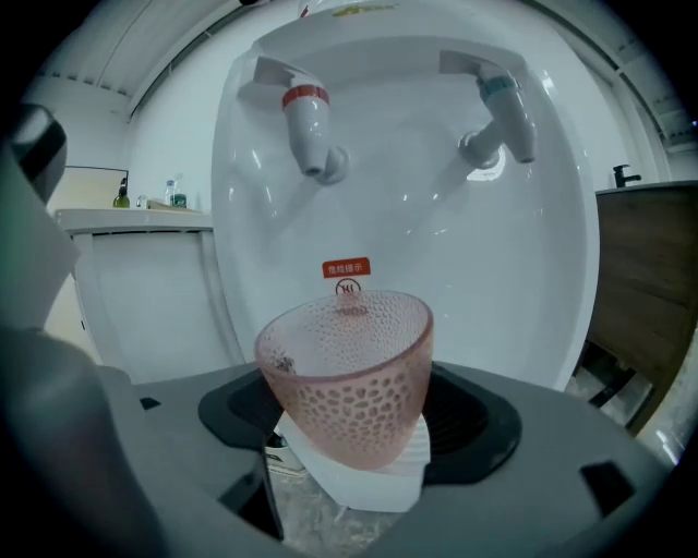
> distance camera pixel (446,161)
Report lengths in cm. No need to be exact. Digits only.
9
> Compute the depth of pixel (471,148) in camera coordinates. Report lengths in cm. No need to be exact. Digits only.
8
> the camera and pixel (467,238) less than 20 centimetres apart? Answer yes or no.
Yes
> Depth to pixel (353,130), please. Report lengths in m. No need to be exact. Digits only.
0.10
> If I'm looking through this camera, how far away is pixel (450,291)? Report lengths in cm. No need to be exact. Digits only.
11
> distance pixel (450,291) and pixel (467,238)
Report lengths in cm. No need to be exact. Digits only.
4
